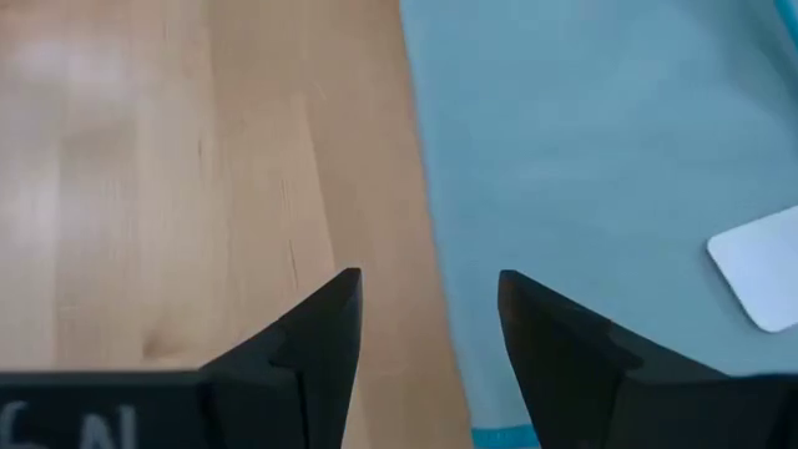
1. Figure out whether the small white tag at (761, 270) lies left or right of the hand.
Right, I think.
2. Advance the TCP 6.6 centimeters along its approach direction: would it remain short of the small white tag at (761, 270)? True or false?
false
